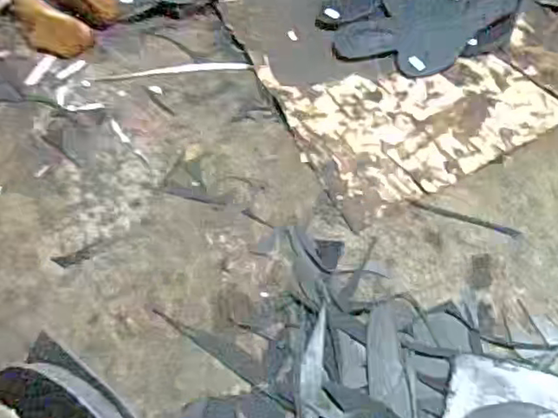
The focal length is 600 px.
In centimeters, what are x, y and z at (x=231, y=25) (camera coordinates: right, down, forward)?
(-8.4, -34.3, 113.0)

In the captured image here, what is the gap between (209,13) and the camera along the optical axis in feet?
3.810

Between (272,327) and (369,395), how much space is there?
0.148 m

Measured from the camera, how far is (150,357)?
748 millimetres

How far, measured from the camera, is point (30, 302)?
83.1 cm

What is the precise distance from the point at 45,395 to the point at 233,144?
686 millimetres

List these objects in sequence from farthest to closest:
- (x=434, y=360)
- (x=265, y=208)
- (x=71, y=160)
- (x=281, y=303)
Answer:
(x=71, y=160) → (x=265, y=208) → (x=281, y=303) → (x=434, y=360)

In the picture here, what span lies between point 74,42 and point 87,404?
1.009 metres

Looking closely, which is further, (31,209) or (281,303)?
(31,209)

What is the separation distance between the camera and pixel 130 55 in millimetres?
1120

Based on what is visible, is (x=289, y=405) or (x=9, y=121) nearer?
(x=289, y=405)

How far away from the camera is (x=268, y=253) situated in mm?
818

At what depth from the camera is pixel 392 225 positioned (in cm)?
80.7

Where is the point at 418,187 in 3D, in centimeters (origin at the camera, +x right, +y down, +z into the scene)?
(19.9, -3.1, 83.6)

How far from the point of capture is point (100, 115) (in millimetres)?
1034

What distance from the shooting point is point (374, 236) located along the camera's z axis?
79.9cm

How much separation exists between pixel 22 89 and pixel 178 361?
634 millimetres

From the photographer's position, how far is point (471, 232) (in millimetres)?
790

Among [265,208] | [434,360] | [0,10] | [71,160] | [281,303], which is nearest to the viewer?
[434,360]

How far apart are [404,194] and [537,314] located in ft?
0.786

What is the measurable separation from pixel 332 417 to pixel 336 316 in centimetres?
12.1

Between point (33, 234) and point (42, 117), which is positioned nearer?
point (33, 234)

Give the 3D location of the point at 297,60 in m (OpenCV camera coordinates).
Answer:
(0.035, -0.256, 1.029)
